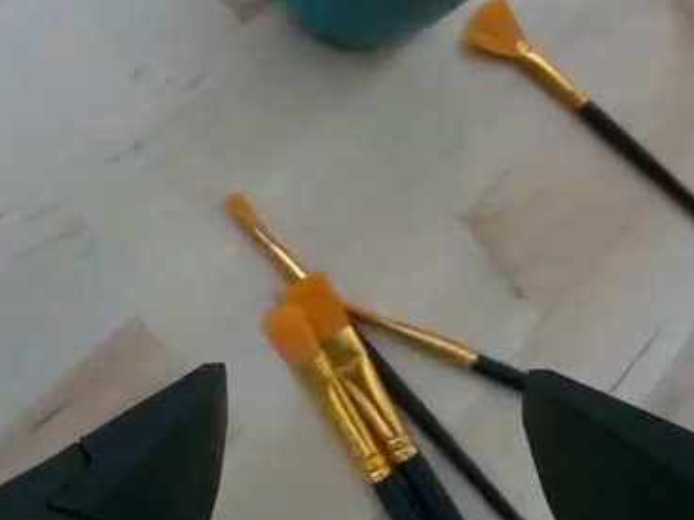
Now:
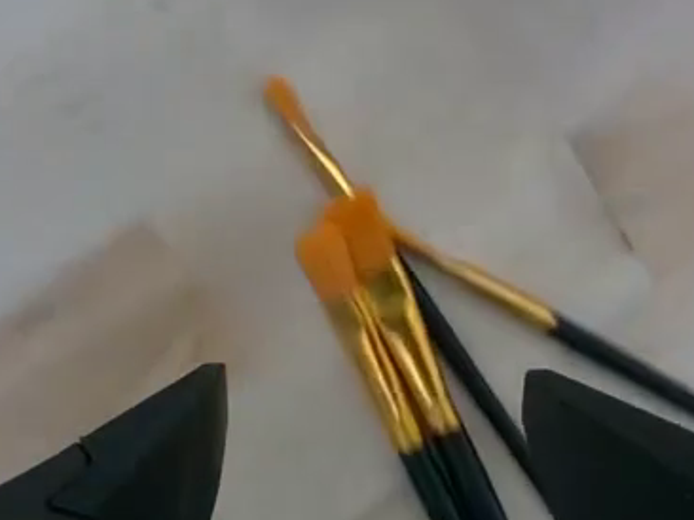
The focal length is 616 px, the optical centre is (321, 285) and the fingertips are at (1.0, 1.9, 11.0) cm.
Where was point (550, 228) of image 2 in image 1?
[460, 287]
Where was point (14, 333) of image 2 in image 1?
[30, 429]
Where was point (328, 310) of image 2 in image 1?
[297, 374]
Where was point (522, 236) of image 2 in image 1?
[440, 295]
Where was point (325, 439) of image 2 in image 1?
[308, 484]
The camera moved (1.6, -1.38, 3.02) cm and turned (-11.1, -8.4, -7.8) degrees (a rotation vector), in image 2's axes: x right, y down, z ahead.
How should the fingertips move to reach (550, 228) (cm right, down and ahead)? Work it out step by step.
Match in image 1: (460, 287)
Lens distortion: small
Corrected for the turn = (460, 287) rotated by (11.1, 8.4, 7.8) degrees = (569, 190)
Shift in y = 190 − 228 = -38 px
Pixels from centre = 190 − 285 = -95 px
Depth = (focal length × move down − pixels from centre × move ahead) / shift = (616 × (-1.38) − (-95) × 3.02) / (-38) = (-850.08 − (-286.9)) / (-38) = -563.18 / (-38) = 14.8 cm
Right of the camera = (x − centre x) × depth / focal length = (550 − 321) × 14.8 / 616 = 5.5 cm
Down from the camera = (y − centre y) × depth / focal length = (228 − 285) × 14.8 / 616 = -1.4 cm
From the fingertips = (right, down, depth) − fingertips = (5.5, -1.4, 14.8) − (1.0, 1.9, 11.0) = (4.5, -3.3, 3.8) cm
Between the fingers? no
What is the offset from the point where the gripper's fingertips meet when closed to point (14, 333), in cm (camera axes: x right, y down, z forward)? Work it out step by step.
Match in image 1: (30, 429)
Lens distortion: small
Corrected for the turn = (30, 429) rotated by (11.1, 8.4, 7.8) degrees = (131, 271)
Shift in x = 131 − 14 = 117 px
Pixels from centre = 131 − 321 = -190 px
Depth = (focal length × move right − pixels from centre × move ahead) / shift = (616 × 1.6 − (-190) × 3.02) / 117 = (985.6 − (-573.8)) / 117 = 1559.4 / 117 = 13.3 cm
Right of the camera = (x − centre x) × depth / focal length = (14 − 321) × 13.3 / 616 = -6.6 cm
Down from the camera = (y − centre y) × depth / focal length = (333 − 285) × 13.3 / 616 = 1.0 cm
From the fingertips = (right, down, depth) − fingertips = (-6.6, 1.0, 13.3) − (1.0, 1.9, 11.0) = (-7.6, -0.9, 2.3) cm
Between the fingers? no
